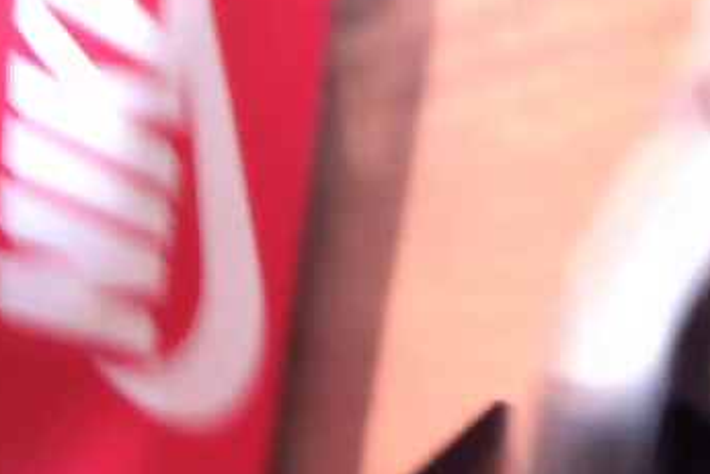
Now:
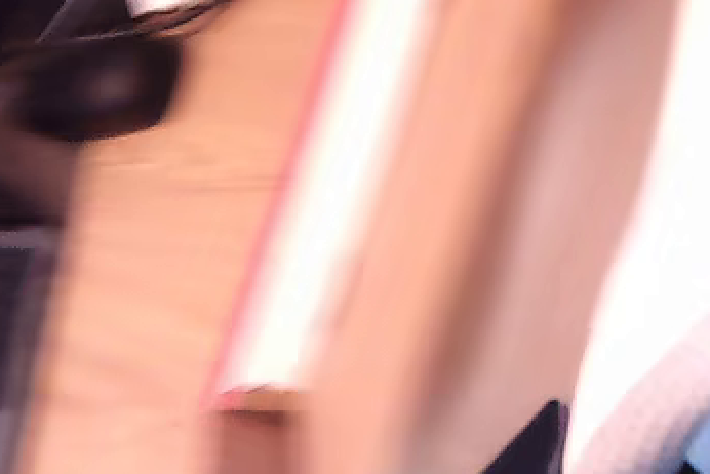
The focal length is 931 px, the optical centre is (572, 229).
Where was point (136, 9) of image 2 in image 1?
out of view
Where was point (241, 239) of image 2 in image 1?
out of view
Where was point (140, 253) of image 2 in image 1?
out of view
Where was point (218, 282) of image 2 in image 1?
out of view
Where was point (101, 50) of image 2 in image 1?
out of view
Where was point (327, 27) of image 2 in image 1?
out of view
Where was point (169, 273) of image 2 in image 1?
out of view
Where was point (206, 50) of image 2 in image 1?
out of view
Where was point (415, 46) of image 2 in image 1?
out of view
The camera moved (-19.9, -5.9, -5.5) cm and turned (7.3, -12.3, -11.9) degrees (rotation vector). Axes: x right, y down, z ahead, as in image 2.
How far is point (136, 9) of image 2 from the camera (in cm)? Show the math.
Same point in image 1: out of view, so can't triangulate
Estimated depth ~ 64.2 cm
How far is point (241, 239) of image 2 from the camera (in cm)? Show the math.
Same point in image 1: out of view, so can't triangulate
Estimated depth ~ 58.1 cm
